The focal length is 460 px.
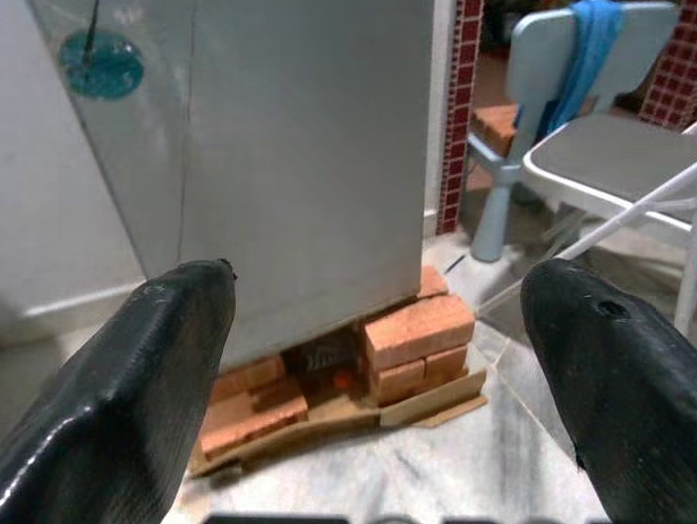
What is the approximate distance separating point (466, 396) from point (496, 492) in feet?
0.60

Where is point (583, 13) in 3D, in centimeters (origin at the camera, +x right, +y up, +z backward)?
(46.0, 48.8, -89.7)

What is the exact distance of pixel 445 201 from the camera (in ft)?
4.21

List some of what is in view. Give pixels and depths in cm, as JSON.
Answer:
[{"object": "fridge", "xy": [304, 158], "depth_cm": 62.0}]

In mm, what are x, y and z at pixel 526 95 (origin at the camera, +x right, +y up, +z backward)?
(387, 362, -999)

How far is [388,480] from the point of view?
0.82m

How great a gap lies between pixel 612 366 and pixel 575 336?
0.033 ft

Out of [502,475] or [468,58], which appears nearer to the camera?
[502,475]

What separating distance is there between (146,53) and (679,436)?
54.2 centimetres

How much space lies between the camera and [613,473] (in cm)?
7.2

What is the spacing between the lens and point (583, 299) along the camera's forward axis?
78mm

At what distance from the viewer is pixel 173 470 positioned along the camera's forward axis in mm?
74

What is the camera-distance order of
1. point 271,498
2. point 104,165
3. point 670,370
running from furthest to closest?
point 271,498 > point 104,165 > point 670,370

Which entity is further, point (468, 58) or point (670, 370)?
point (468, 58)

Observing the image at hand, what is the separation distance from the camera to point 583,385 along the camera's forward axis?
7.8 centimetres

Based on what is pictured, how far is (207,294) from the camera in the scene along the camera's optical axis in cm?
8.3

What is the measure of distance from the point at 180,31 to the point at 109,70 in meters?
0.08

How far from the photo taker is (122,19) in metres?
0.45
